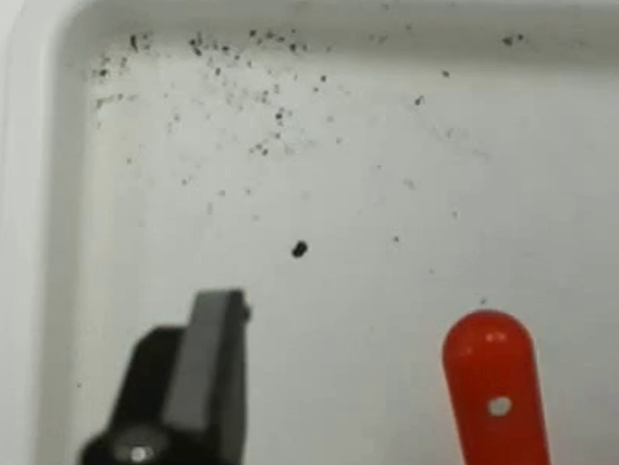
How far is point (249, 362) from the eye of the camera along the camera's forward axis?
0.996 ft

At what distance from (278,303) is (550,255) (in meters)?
0.074

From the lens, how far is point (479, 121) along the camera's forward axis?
1.001 ft

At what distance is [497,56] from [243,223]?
8.2 cm

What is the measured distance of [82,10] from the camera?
11.36 inches

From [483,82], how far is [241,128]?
0.067 meters

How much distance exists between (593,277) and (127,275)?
0.410ft

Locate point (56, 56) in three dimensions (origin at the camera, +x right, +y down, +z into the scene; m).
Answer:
(-0.064, -0.045, 0.287)

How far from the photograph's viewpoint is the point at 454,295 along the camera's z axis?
30.3cm

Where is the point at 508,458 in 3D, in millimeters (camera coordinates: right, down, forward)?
(38, 43, 219)

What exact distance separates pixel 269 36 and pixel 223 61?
0.014 meters

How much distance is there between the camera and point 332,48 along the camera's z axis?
0.306 metres

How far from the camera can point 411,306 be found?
0.303m

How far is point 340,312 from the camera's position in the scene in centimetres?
30.4

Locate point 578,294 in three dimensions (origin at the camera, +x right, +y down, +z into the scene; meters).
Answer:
(0.072, 0.016, 0.301)

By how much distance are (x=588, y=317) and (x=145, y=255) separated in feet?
0.393

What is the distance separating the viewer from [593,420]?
0.299 m

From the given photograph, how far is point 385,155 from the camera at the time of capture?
0.306m
